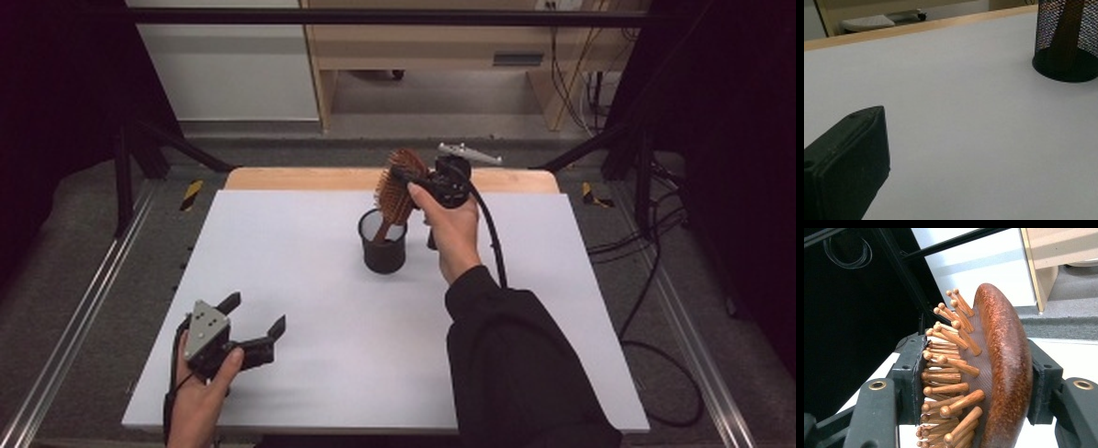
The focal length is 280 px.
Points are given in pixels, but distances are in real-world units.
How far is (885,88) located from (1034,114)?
161 millimetres

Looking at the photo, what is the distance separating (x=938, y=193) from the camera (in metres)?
0.195

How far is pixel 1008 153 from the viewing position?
21.9 cm

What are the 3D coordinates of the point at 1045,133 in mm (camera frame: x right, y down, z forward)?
(82, 20, 233)

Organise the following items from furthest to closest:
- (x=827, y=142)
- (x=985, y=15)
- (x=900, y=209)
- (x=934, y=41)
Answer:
(x=985, y=15) → (x=934, y=41) → (x=900, y=209) → (x=827, y=142)

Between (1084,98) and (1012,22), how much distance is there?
0.228 m

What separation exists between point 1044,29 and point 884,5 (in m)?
1.256

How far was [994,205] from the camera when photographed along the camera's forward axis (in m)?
0.183

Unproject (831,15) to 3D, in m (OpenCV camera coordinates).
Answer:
(-0.554, -0.442, 1.322)

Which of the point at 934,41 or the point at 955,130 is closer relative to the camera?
the point at 955,130

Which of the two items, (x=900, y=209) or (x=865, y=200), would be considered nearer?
(x=865, y=200)

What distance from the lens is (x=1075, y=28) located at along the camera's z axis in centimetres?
26.0

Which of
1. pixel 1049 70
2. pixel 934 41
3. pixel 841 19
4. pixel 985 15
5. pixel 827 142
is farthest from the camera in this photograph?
pixel 841 19

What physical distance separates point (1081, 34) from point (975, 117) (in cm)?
13.5

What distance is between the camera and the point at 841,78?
1.077 feet

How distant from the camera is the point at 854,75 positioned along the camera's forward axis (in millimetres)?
334

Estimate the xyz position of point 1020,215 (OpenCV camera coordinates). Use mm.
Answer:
(45, 68, 175)

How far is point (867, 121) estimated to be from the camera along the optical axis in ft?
0.270

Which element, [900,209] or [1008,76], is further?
[1008,76]

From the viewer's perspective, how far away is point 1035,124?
9.60 inches

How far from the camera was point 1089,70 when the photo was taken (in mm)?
286

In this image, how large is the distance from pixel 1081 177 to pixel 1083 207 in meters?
0.025
